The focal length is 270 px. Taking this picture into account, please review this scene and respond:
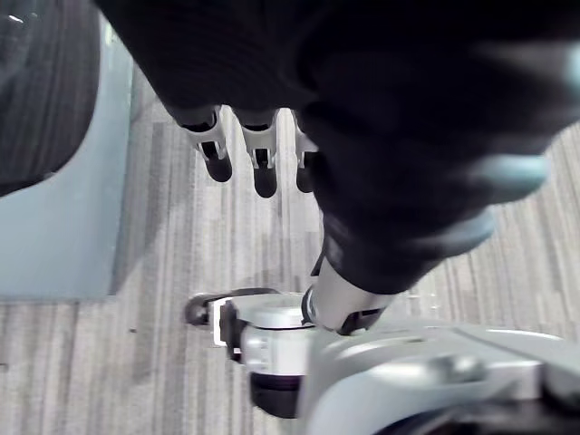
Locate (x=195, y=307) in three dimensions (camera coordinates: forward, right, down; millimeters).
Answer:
(493, -185, 145)

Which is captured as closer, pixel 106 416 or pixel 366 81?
pixel 366 81

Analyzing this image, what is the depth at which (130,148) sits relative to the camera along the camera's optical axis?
568 mm

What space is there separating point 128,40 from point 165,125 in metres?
0.603

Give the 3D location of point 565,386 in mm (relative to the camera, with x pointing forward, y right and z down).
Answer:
(126, 125, 74)

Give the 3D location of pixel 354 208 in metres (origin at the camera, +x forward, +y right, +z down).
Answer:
(0.073, 0.015, -0.005)

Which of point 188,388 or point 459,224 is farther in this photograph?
point 188,388

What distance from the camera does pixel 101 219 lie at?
20.40 inches

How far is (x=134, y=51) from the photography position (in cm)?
7.2

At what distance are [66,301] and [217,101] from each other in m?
0.576

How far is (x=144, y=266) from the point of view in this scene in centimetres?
51.4

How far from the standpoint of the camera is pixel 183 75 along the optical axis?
0.249ft

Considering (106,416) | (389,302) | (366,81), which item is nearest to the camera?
(366,81)

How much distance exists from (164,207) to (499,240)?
0.777m

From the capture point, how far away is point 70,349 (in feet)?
1.542

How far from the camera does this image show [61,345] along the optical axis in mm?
468

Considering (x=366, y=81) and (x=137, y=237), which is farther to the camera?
(x=137, y=237)

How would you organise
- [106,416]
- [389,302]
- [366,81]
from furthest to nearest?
[106,416]
[389,302]
[366,81]

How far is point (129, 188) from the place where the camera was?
1.807ft

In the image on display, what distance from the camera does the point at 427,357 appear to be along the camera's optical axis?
14.0cm

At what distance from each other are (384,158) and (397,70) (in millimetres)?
16

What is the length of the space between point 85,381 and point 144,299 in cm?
15.7

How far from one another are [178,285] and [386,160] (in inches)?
21.02
